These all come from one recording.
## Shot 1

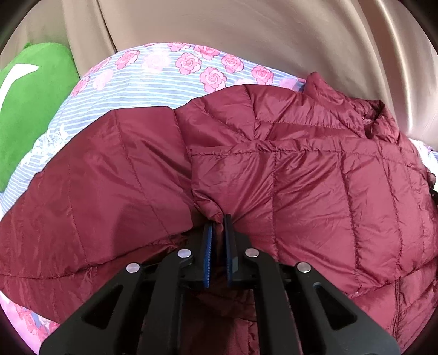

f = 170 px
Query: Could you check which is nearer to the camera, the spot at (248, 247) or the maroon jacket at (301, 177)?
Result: The spot at (248, 247)
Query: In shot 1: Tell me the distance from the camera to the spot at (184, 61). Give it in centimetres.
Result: 18.3 cm
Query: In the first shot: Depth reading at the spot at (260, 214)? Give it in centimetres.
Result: 13.8 cm
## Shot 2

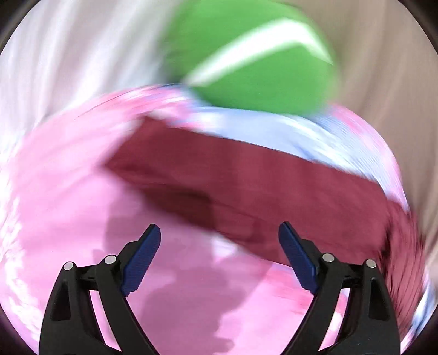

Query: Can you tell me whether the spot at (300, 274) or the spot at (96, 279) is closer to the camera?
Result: The spot at (96, 279)
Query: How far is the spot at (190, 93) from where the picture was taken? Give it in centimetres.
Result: 29.2 cm
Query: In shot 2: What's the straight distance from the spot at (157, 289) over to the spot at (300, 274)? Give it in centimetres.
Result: 10.0 cm
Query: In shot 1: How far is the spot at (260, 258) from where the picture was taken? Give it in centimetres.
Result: 7.6 cm
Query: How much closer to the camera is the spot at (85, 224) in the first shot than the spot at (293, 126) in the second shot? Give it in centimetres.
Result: 14.8 cm
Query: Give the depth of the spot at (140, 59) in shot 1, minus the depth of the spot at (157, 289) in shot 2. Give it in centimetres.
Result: 6.3 cm
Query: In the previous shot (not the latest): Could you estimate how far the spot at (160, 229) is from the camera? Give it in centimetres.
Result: 13.0 cm
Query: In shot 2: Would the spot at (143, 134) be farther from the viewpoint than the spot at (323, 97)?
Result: No
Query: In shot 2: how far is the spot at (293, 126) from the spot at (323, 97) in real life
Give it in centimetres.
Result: 11.6 cm
